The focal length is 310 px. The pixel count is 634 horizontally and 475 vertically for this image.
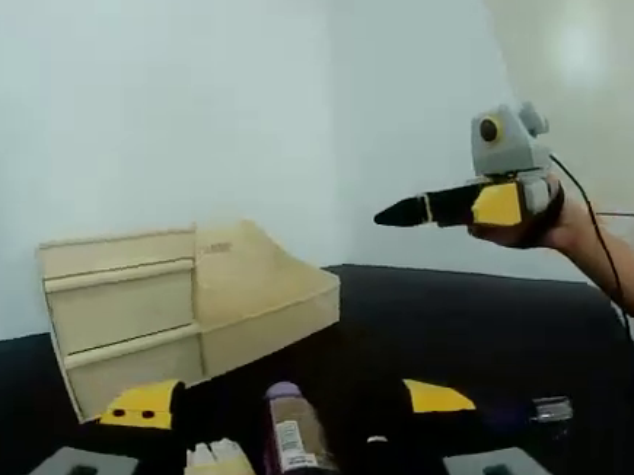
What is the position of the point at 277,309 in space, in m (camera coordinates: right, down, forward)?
(-0.042, 0.078, 0.327)

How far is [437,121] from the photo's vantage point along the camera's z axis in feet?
2.234

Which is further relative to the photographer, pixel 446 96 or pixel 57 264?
pixel 446 96

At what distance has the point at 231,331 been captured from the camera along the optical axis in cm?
27.9

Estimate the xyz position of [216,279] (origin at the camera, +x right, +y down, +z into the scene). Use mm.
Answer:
(-141, 58, 416)

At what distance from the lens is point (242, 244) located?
0.508 metres

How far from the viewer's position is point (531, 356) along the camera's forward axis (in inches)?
9.91

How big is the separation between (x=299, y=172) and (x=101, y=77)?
1.655 feet

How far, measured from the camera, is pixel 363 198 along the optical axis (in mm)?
835

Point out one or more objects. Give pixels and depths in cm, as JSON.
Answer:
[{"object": "dark bottle", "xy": [292, 440], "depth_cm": 14.2}, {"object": "black table", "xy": [459, 335], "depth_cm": 33.4}, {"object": "wooden drawer box", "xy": [182, 306], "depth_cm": 24.1}]

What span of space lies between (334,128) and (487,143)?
651 mm

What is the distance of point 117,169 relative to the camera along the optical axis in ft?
1.367

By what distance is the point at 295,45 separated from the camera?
72.7 cm

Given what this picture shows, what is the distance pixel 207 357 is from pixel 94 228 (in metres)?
0.306

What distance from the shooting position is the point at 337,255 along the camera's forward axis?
0.878 metres

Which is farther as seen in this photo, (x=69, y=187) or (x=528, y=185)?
(x=69, y=187)

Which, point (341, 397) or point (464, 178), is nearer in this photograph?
point (341, 397)

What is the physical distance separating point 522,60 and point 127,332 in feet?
2.839
